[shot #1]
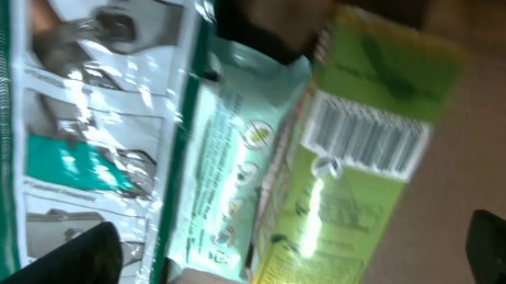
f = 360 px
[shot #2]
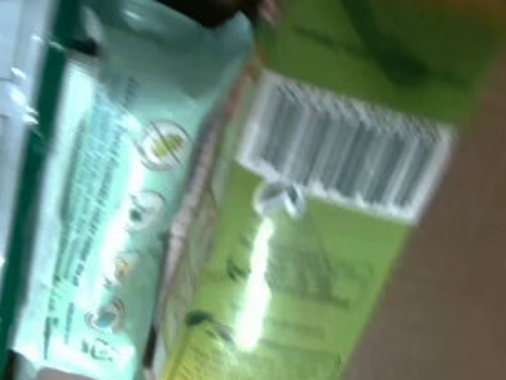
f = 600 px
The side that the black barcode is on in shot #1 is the right.
